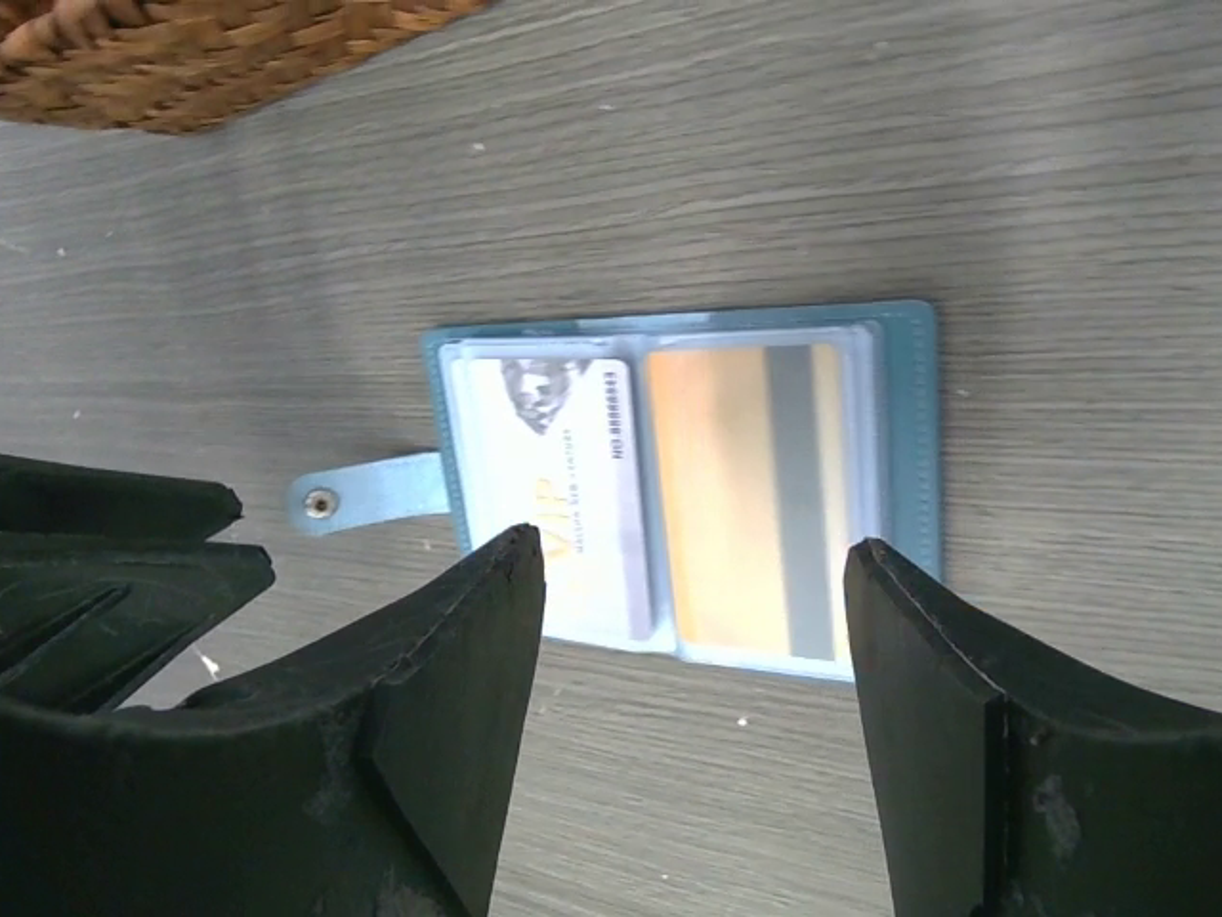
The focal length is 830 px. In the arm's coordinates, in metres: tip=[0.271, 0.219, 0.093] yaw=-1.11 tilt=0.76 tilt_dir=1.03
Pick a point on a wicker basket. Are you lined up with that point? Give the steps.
Wicker basket: pixel (167, 65)
Spot straight below the gripper: (822, 464)
Error right in the picture ≈ -0.172 m
Error up in the picture ≈ 0.099 m
Picture right, in the arm's axes = (cos(yaw), sin(yaw)) = (cos(-1.11), sin(-1.11)) = (0.445, -0.896)
Picture up, in the arm's axes = (-sin(yaw), cos(yaw)) = (0.896, 0.445)
Move = error right · picture right + error up · picture up = -0.172 · (0.445, -0.896) + 0.099 · (0.896, 0.445) = (0.012, 0.198) m
Target = tip + move = (0.271, 0.219) + (0.012, 0.198) = (0.283, 0.417) m
Distance to move = √(0.012² + 0.198²) = 0.198 m
Lined up (within 0.02 m)? 0.198 ≥ 0.02, so no
